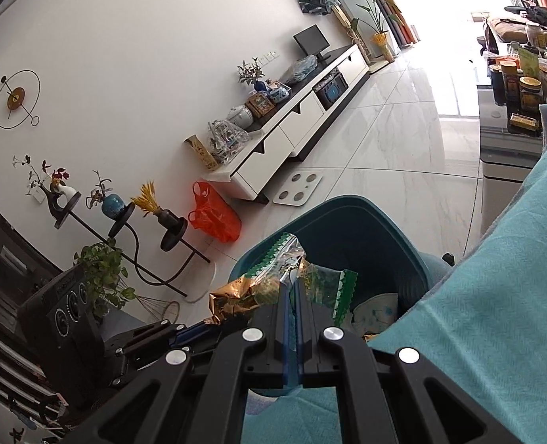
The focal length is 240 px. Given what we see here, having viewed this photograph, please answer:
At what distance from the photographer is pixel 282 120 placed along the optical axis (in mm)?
1590

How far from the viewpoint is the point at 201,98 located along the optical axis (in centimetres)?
154.7

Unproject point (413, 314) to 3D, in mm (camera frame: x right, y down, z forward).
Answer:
(78, 52, 113)

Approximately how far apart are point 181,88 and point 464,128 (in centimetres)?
186.3

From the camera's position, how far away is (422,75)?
1663 mm

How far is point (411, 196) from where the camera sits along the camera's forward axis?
39.82 inches

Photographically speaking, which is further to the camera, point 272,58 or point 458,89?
point 272,58

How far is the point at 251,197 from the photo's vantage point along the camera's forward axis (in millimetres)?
1582

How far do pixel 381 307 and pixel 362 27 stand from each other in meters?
3.138

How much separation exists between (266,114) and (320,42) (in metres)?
1.273

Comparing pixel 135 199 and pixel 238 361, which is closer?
pixel 238 361

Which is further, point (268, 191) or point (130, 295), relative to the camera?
point (268, 191)

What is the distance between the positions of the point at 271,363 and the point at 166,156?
166.7 centimetres

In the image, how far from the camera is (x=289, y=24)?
1847 mm

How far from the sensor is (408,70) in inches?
72.91

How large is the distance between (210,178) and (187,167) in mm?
191

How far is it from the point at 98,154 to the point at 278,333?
165.4 centimetres

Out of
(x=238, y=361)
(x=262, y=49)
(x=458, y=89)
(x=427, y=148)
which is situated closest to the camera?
(x=238, y=361)

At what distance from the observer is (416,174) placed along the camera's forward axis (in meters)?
1.067

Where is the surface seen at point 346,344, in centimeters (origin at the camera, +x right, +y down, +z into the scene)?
(2.3, 4.0, 7.0)

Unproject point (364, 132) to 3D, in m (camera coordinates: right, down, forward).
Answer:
(0.638, -0.637, 1.559)

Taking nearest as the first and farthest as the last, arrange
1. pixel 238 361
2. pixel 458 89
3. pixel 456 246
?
pixel 238 361 → pixel 456 246 → pixel 458 89

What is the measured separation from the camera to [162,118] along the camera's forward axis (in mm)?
1418
